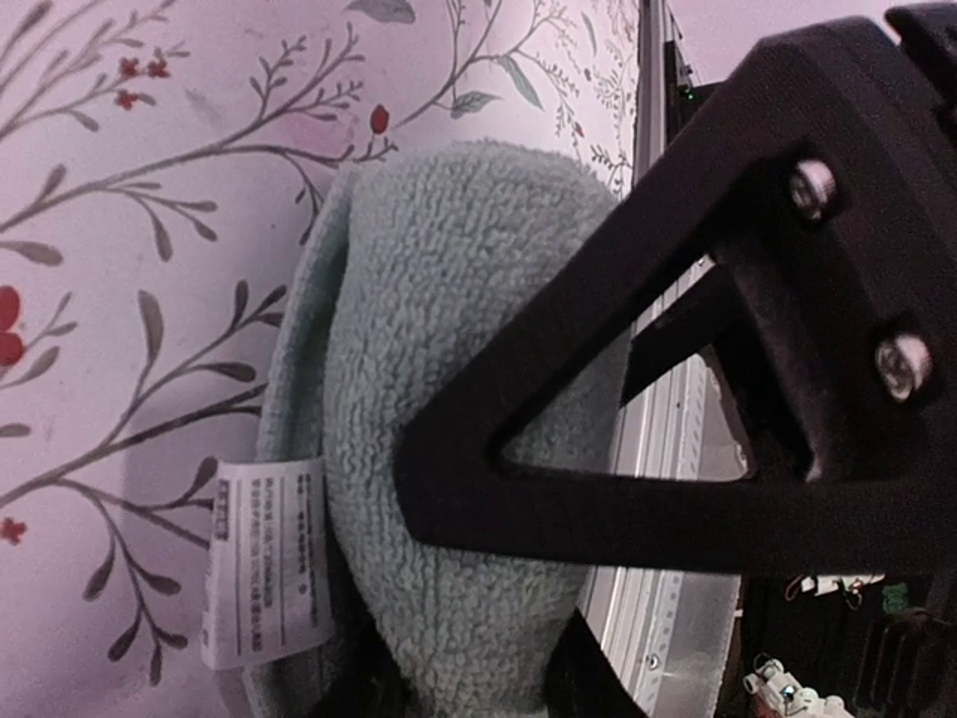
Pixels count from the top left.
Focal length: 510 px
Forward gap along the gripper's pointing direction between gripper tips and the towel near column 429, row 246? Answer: 0.007 meters.
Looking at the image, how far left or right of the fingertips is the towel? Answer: Left 0.007 meters.
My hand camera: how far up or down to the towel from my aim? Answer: Up 0.070 meters.
